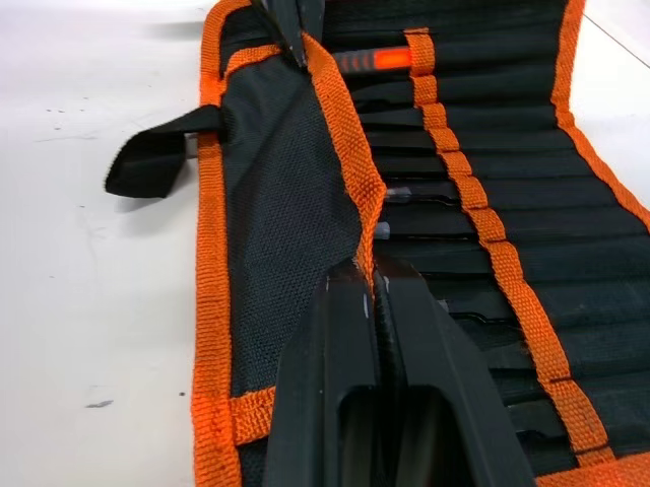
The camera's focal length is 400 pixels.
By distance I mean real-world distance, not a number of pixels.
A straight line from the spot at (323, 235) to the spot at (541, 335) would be 7.1 cm long.
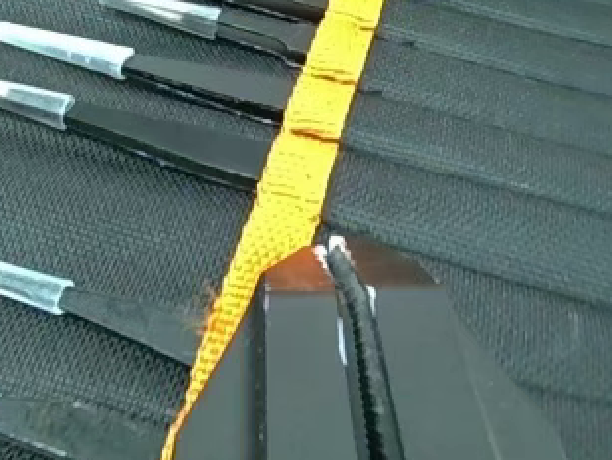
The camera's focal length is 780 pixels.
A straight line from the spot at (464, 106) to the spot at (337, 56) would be 2.3 cm long.
